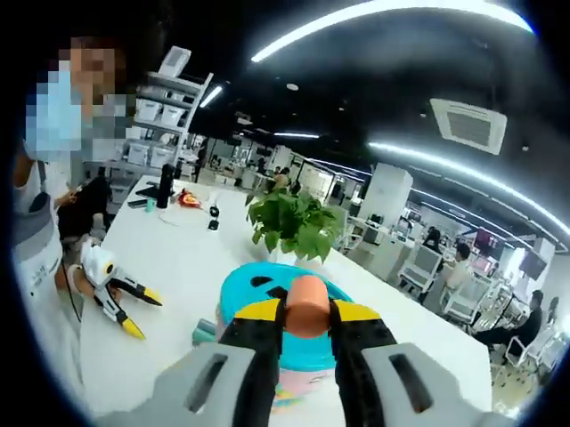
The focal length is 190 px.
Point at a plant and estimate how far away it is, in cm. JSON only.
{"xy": [307, 227], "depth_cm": 59.9}
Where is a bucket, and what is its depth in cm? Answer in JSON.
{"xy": [307, 362], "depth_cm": 14.1}
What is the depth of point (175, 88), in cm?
164.3
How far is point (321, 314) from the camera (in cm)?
9.7
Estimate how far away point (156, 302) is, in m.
0.28
